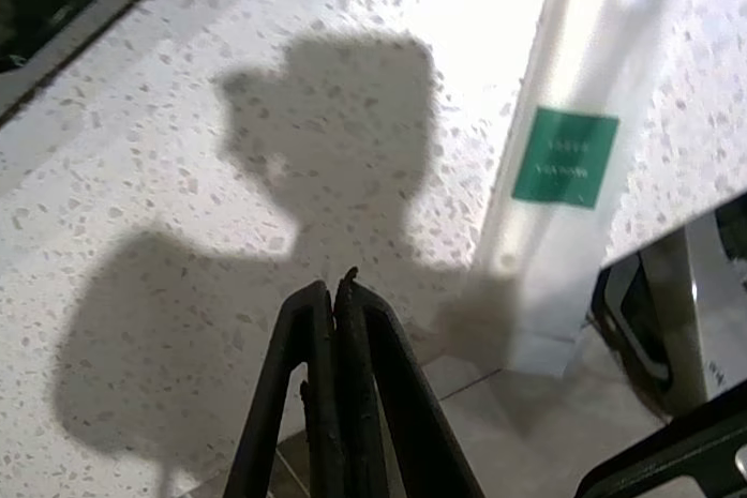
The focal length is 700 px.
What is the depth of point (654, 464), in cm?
27.6
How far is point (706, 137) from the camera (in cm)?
21.3
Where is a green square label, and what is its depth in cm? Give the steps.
Pixel: (563, 156)
Opposite edges: (553, 204), (578, 113)
Apparent size = sqrt((578 - 553)^2 + (204 - 113)^2) = 94 px
Actual size: about 2.7 cm
Distance = focal length * actual size / apparent size = 700 * 2.7 / 94 = 20.1 cm
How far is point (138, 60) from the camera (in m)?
0.232
